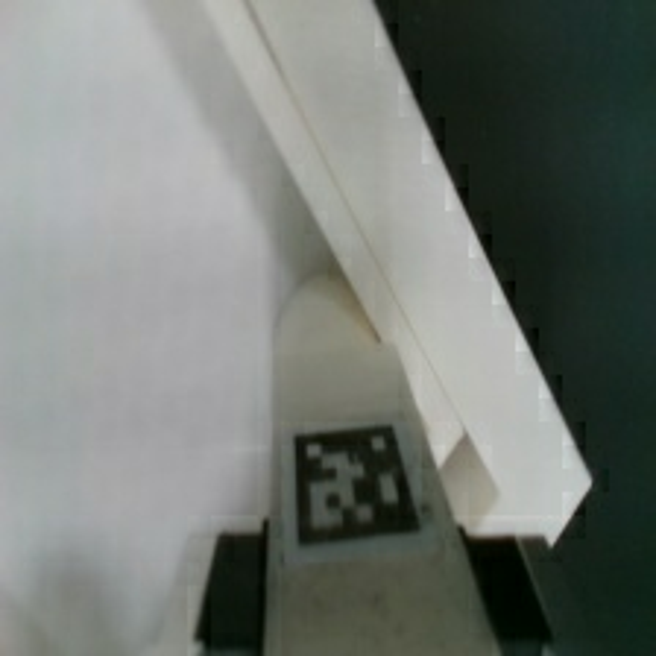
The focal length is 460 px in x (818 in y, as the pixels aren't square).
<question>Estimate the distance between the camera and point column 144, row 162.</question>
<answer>about 5.1 inches</answer>
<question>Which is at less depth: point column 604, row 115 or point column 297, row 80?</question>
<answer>point column 297, row 80</answer>
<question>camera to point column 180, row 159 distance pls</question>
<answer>about 5.1 inches</answer>
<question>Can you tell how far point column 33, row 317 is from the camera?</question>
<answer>about 5.4 inches</answer>
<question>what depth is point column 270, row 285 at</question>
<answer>about 5.5 inches</answer>
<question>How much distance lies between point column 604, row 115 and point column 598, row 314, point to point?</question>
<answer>about 1.4 inches</answer>
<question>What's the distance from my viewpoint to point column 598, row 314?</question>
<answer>about 6.0 inches</answer>
